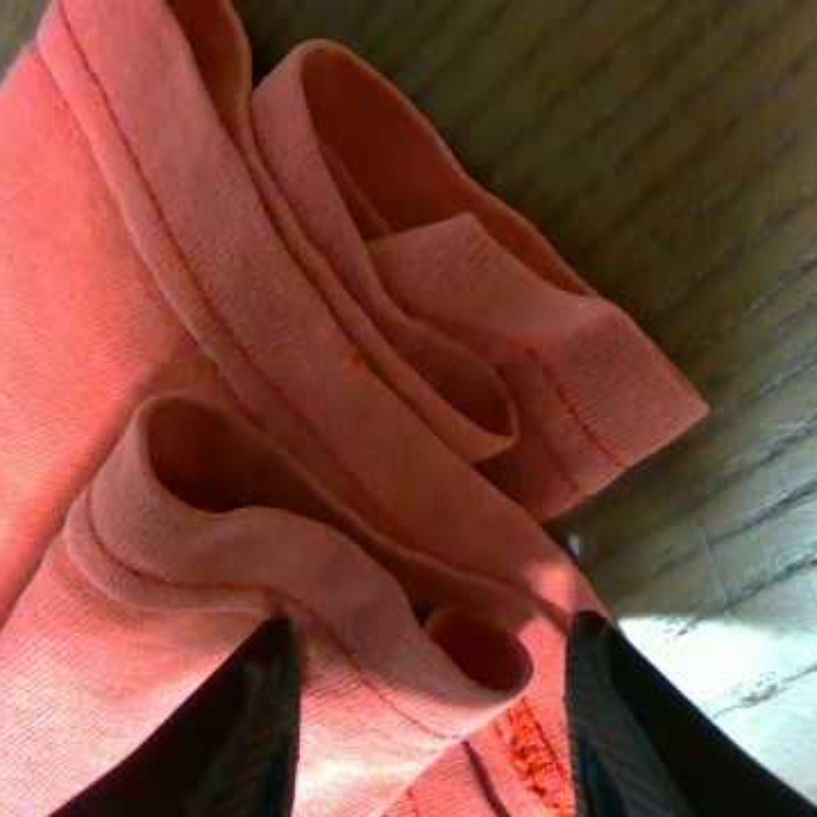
Along its own axes, the gripper should go toward the cloth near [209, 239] by 0.9 inches left and 2.2 inches up.
